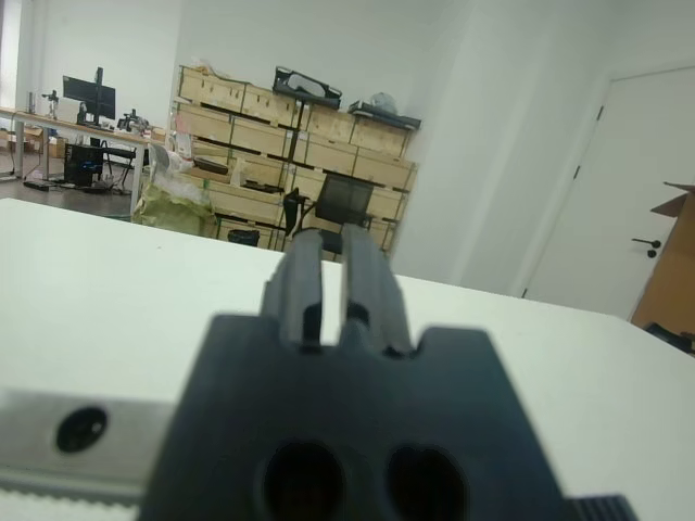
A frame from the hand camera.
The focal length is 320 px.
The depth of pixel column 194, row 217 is 217.7 cm.
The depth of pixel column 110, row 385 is 22.4 cm.
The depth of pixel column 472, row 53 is 212.4 cm.
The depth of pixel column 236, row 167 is 250.2 cm.
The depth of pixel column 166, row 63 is 321.3 cm.
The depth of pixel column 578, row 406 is 33.8 cm.
